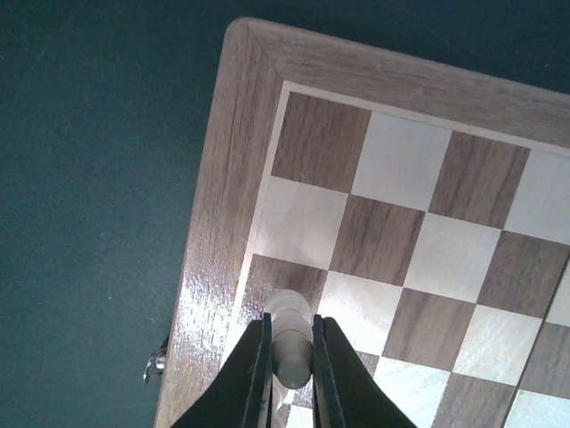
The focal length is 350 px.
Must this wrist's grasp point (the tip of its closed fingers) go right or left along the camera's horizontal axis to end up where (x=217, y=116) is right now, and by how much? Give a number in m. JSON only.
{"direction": "left", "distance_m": 0.026}

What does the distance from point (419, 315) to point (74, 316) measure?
0.517ft

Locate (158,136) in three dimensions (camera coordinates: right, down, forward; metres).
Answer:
(-0.053, -0.034, 0.152)

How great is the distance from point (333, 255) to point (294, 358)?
0.183 feet

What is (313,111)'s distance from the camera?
0.125m

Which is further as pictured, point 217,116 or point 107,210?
point 107,210

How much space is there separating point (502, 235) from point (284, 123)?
9.3cm

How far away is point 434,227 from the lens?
0.131 metres

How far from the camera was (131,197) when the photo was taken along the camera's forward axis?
15.6 centimetres

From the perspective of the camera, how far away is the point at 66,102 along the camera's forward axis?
150 mm

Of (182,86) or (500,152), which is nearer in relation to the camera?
(500,152)

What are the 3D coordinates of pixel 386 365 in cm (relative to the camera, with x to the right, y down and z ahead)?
(4.3, 6.1, 14.2)

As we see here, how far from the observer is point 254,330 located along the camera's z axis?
0.266 feet

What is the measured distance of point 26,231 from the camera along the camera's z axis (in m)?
0.160

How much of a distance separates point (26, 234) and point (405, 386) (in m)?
0.182

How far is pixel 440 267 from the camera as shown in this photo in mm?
134

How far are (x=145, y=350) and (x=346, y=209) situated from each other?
0.120 m

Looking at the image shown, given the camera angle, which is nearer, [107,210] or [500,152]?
[500,152]

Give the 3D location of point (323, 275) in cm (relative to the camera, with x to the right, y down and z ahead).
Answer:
(1.6, 2.4, 13.6)

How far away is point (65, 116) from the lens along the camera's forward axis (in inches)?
5.93

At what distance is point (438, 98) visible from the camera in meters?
0.123

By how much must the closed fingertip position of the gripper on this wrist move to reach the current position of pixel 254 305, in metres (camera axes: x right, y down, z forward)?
(-0.014, 0.003, 0.043)

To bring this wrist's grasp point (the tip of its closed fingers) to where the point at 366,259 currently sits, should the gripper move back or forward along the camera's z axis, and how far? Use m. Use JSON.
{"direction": "forward", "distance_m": 0.039}

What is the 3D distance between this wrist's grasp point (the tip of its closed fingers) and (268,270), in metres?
0.043

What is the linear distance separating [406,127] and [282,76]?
4.8 centimetres
